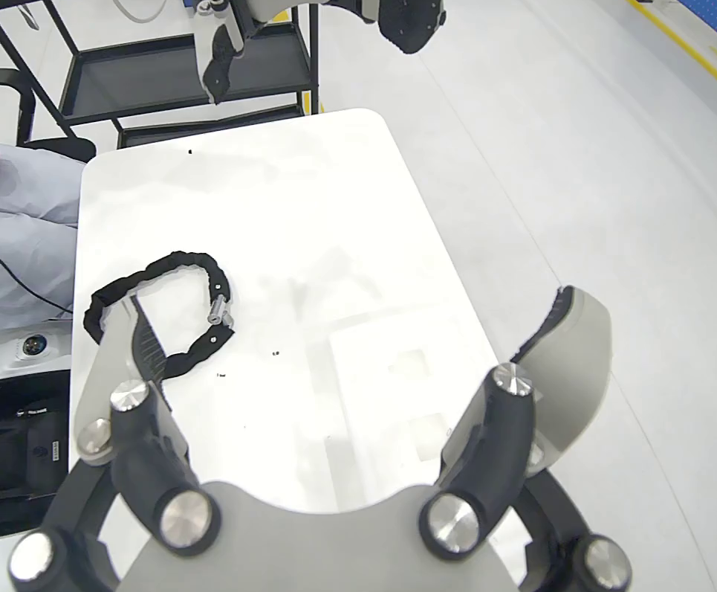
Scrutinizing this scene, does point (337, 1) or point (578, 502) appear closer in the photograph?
point (337, 1)

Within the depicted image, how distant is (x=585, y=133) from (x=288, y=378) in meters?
1.793

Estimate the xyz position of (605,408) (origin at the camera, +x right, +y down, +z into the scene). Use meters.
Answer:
(0.754, 0.344, 1.115)

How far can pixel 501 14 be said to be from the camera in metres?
1.958

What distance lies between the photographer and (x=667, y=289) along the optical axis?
1299 mm

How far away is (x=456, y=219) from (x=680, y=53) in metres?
2.053

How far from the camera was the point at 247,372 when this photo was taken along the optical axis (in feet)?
1.621

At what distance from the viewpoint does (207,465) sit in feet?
1.463

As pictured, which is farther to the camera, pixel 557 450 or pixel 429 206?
pixel 429 206

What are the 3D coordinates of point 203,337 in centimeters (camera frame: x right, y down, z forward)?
(-21.8, 5.8, 48.6)

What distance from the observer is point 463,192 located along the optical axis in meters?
1.390

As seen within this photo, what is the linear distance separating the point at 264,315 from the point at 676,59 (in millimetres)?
2834

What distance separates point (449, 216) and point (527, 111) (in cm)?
76.6

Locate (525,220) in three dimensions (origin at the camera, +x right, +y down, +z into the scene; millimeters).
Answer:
(631, -288, 1364)

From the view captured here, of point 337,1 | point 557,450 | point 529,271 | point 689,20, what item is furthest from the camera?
point 689,20

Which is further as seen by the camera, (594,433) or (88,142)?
(594,433)

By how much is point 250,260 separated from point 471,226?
99.3 centimetres

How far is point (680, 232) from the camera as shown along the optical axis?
1.413 m

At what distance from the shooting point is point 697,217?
4.770 feet

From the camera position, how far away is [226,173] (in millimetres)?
618

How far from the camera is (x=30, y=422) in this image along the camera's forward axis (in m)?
0.701

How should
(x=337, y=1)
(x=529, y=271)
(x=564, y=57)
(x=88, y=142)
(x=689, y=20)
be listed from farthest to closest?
(x=689, y=20), (x=564, y=57), (x=529, y=271), (x=88, y=142), (x=337, y=1)

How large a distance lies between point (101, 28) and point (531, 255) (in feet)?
7.837
